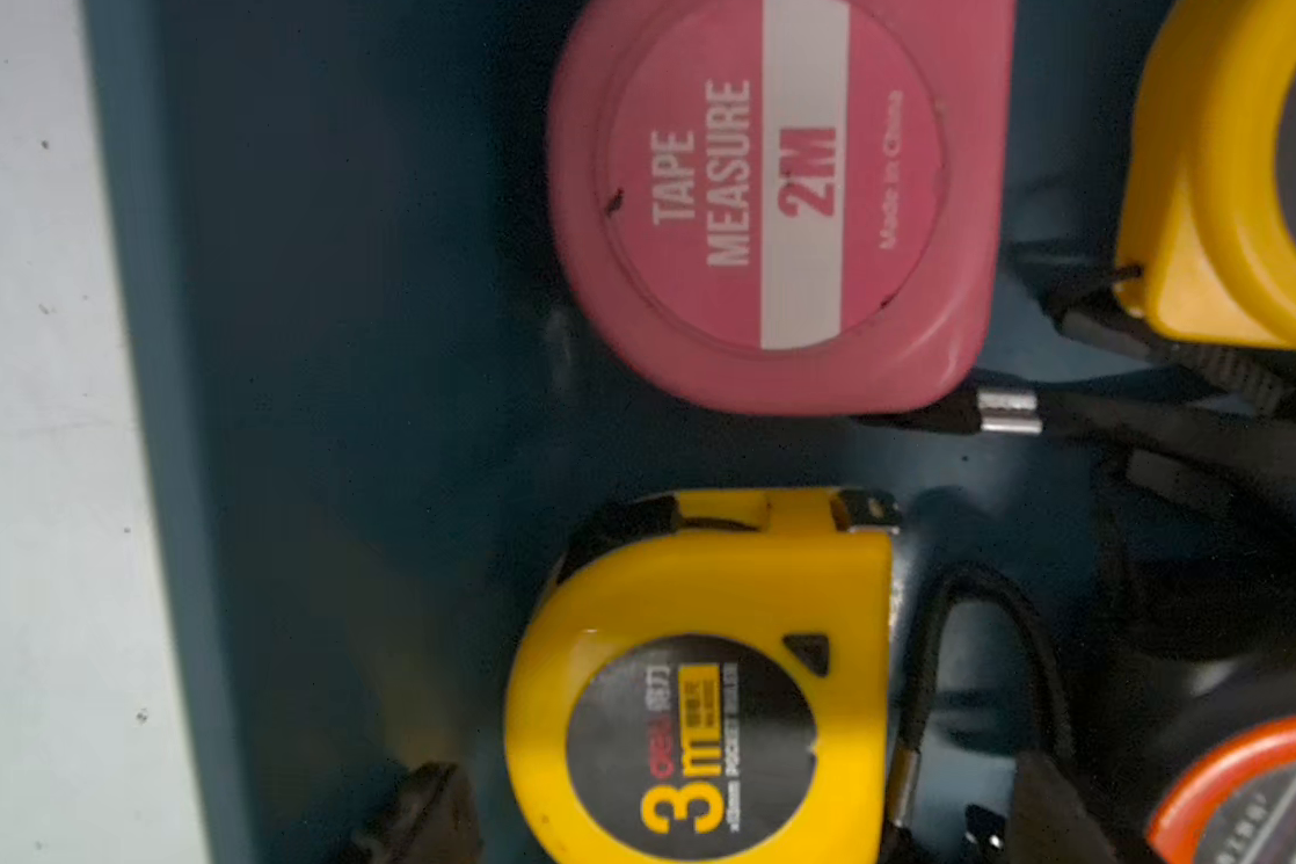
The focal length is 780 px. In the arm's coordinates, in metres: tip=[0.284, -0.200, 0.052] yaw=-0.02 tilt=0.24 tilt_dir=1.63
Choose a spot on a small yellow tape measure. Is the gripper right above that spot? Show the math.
Small yellow tape measure: pixel (712, 735)
Spot straight below the gripper: (713, 755)
Offset right in the image ≈ -0.001 m
Offset up in the image ≈ 0.003 m
Image right, in the arm's axes = (cos(yaw), sin(yaw)) = (cos(-0.02), sin(-0.02)) = (1.000, -0.020)
Image up, in the arm's axes = (-sin(yaw), cos(yaw)) = (0.020, 1.000)
Move = offset right × image right + offset up × image up = -0.001 × (1.000, -0.020) + 0.003 × (0.020, 1.000) = (-0.001, 0.003) m
Target = tip + move = (0.284, -0.200) + (-0.001, 0.003) = (0.283, -0.197) m
Length of the move = √((-0.001)² + 0.003²) = 0.003 m
Lined up (within 0.02 m)? 0.003 < 0.02, so yes
